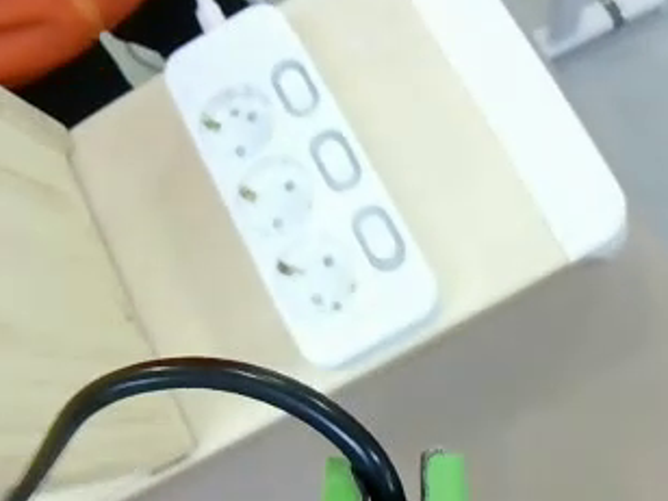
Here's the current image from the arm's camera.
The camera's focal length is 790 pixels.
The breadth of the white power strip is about 67 mm.
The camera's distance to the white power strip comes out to 357 mm.
